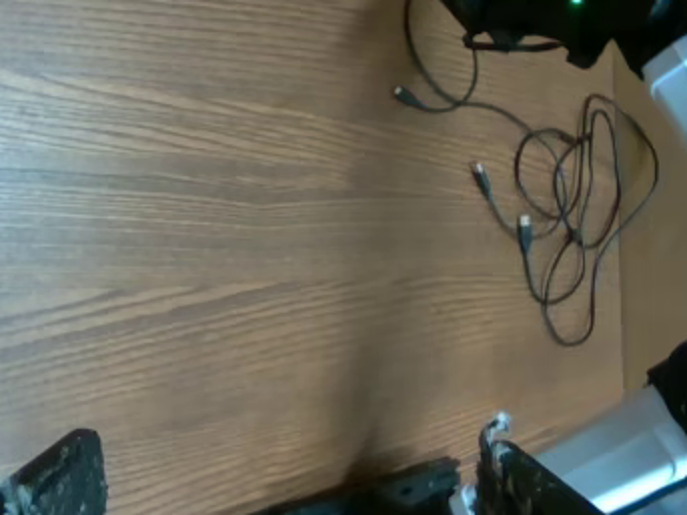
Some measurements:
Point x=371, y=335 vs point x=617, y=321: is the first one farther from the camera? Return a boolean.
False
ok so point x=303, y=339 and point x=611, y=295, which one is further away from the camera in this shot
Point x=611, y=295.
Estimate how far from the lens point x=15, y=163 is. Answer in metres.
0.455 m.
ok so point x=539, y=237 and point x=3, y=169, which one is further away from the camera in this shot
Point x=539, y=237.
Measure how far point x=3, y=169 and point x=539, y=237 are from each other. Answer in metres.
0.662 m.
